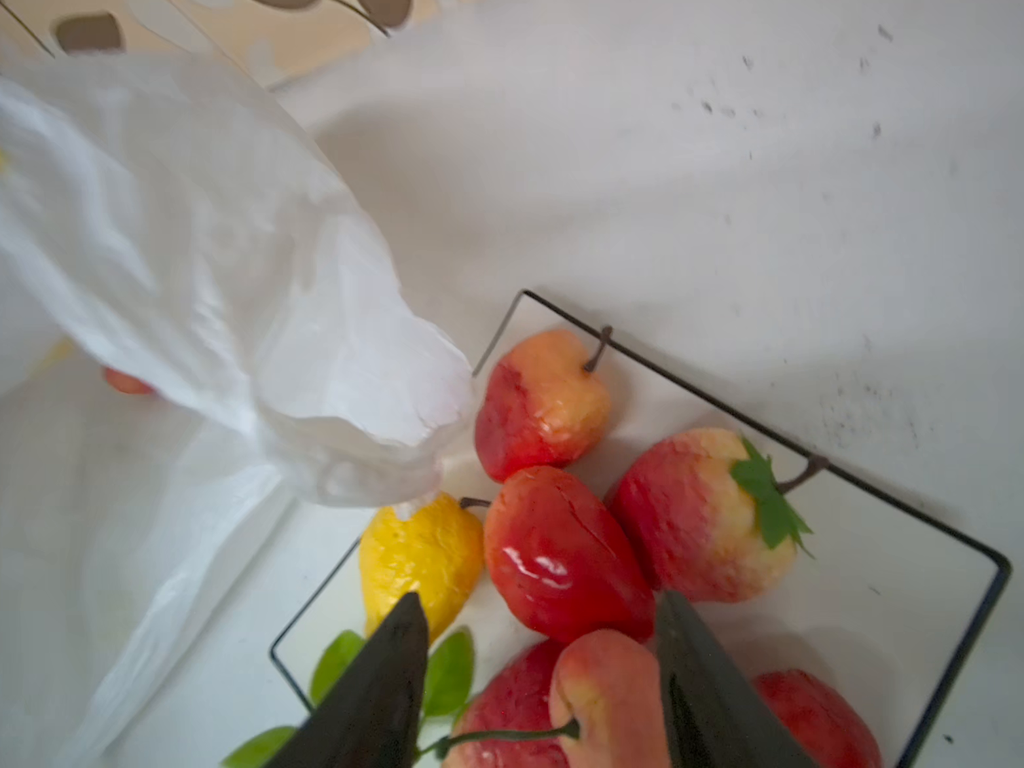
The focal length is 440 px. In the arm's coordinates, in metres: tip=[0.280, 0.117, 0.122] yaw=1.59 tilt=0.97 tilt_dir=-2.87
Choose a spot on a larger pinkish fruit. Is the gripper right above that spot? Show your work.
Larger pinkish fruit: at (685, 515)
Where the gripper would land: (600, 609)
Gap right in the picture ≈ 0.031 m
Gap up in the picture ≈ 0.025 m
Picture right, in the arm's axes = (cos(yaw), sin(yaw)) = (cos(1.59), sin(1.59)) = (-0.019, 1.000)
Picture up, in the arm's axes = (-sin(yaw), cos(yaw)) = (-1.000, -0.019)
Move = gap right × picture right + gap up × picture up = 0.031 × (-0.019, 1.000) + 0.025 × (-1.000, -0.019) = (-0.026, 0.031) m
Goal = tip + move = (0.280, 0.117) + (-0.026, 0.031) = (0.254, 0.148) m
Length of the move = √((-0.026)² + 0.031²) = 0.040 m
Lined up (within 0.02 m)? 0.040 ≥ 0.02, so no
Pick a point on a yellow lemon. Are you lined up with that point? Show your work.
Yellow lemon: at (419, 553)
Where the gripper would land: (600, 609)
Gap right in the picture ≈ -0.070 m
Gap up in the picture ≈ 0.018 m
Picture right, in the arm's axes = (cos(yaw), sin(yaw)) = (cos(1.59), sin(1.59)) = (-0.019, 1.000)
Picture up, in the arm's axes = (-sin(yaw), cos(yaw)) = (-1.000, -0.019)
Move = gap right × picture right + gap up × picture up = -0.070 × (-0.019, 1.000) + 0.018 × (-1.000, -0.019) = (-0.017, -0.070) m
Goal = tip + move = (0.280, 0.117) + (-0.017, -0.070) = (0.263, 0.047) m
Length of the move = √((-0.017)² + (-0.070)²) = 0.072 m
Lined up (within 0.02 m)? 0.072 ≥ 0.02, so no
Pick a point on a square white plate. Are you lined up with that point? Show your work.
Square white plate: at (873, 616)
Where the gripper would land: (600, 609)
Gap right in the picture ≈ 0.086 m
Gap up in the picture ≈ -0.004 m
Picture right, in the arm's axes = (cos(yaw), sin(yaw)) = (cos(1.59), sin(1.59)) = (-0.019, 1.000)
Picture up, in the arm's axes = (-sin(yaw), cos(yaw)) = (-1.000, -0.019)
Move = gap right × picture right + gap up × picture up = 0.086 × (-0.019, 1.000) + (-0.004) × (-1.000, -0.019) = (0.002, 0.086) m
Goal = tip + move = (0.280, 0.117) + (0.002, 0.086) = (0.282, 0.203) m
Length of the move = √(0.002² + 0.086²) = 0.086 m
Lined up (within 0.02 m)? 0.086 ≥ 0.02, so no
